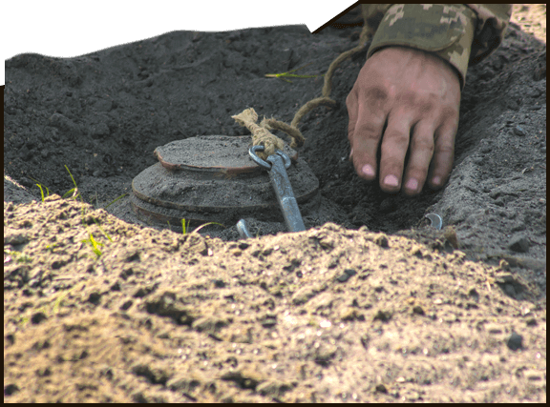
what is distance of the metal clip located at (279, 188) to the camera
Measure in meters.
It's 0.560 meters away.
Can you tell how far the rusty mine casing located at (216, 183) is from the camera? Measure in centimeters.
About 57.7 centimeters.
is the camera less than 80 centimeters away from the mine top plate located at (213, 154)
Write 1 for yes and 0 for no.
1
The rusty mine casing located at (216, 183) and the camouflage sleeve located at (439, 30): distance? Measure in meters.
That's roughly 0.331 meters.
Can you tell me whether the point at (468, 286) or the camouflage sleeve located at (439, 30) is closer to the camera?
The point at (468, 286) is in front.
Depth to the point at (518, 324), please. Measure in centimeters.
Somewhere near 37.8 centimeters.
